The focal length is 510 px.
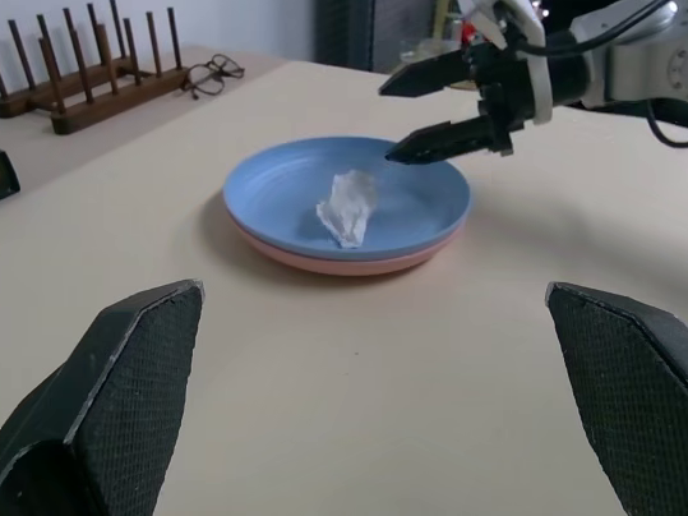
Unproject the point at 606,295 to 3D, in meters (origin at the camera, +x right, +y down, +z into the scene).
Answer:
(0.046, 0.007, 0.089)

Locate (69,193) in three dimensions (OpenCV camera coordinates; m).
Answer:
(-0.241, -0.057, 0.429)

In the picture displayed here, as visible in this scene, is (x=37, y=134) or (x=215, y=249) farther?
(x=37, y=134)

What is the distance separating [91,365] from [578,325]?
81 mm

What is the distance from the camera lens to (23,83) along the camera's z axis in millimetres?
587

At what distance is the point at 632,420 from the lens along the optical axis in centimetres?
7.6

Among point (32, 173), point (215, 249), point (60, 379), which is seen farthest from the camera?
point (32, 173)

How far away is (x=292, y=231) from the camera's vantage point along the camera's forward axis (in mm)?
370

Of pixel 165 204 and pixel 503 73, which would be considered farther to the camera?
pixel 165 204

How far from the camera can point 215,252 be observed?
36.2 cm

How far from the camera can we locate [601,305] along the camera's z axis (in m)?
0.09

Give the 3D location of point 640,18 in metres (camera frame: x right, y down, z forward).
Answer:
(0.180, -0.146, 0.305)

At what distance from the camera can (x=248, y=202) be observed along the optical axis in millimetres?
395

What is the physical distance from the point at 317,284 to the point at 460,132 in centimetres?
15.3

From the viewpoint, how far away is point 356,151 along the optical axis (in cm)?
45.8

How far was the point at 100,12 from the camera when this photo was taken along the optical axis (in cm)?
65.4

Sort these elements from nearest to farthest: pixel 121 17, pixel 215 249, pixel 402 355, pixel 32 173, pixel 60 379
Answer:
1. pixel 60 379
2. pixel 402 355
3. pixel 215 249
4. pixel 32 173
5. pixel 121 17

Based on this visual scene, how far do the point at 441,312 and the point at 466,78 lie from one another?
0.18 meters

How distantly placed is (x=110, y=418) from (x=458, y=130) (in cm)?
34.3

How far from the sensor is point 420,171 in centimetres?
43.1

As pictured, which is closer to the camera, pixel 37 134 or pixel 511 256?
pixel 511 256

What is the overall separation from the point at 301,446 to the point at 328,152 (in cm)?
28.8

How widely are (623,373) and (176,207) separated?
1.257 feet
